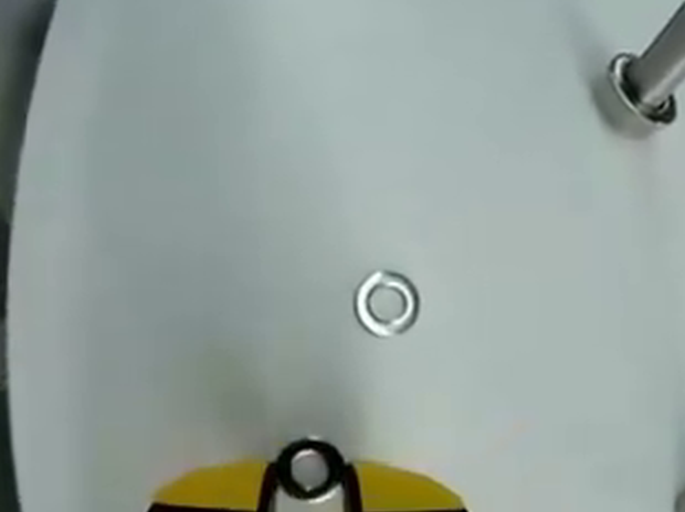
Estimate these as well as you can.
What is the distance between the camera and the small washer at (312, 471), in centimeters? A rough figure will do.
12 cm.

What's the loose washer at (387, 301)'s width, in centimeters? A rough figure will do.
2 cm.

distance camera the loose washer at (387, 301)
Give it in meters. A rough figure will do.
0.13 m.

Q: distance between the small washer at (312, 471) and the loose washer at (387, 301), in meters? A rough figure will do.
0.05 m.

